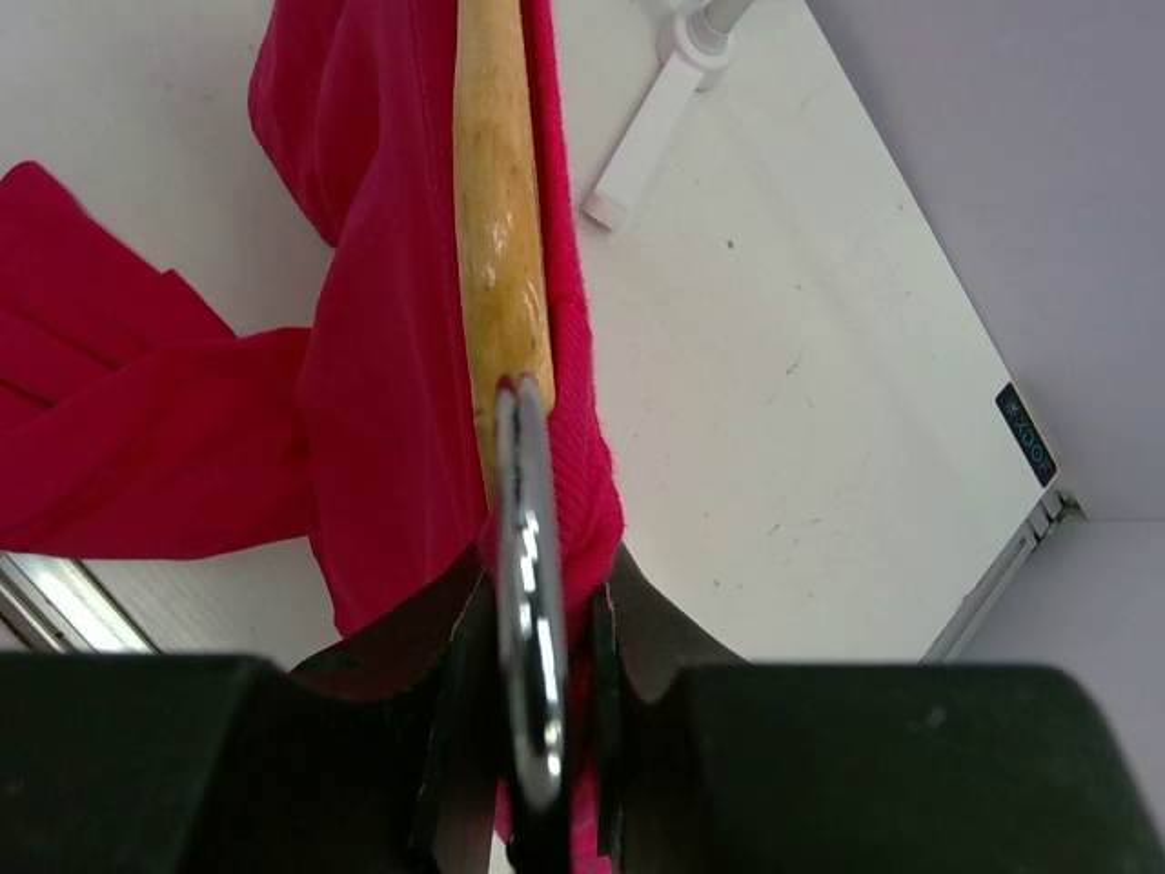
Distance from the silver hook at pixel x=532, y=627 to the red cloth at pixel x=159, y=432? Approx. 351 mm
